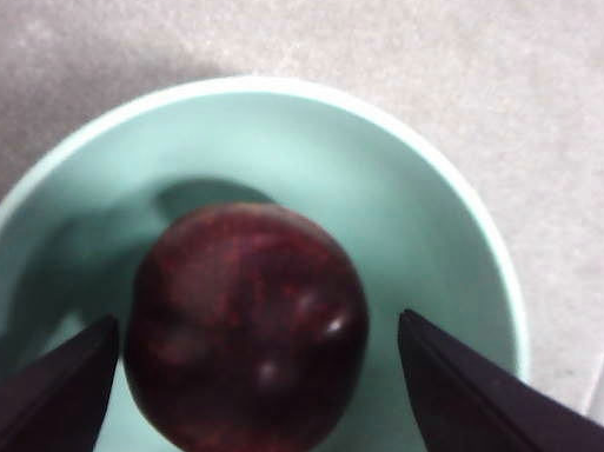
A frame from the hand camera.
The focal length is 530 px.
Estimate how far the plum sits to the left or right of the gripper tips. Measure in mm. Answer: 4 millimeters left
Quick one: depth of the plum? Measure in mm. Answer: 104 millimeters
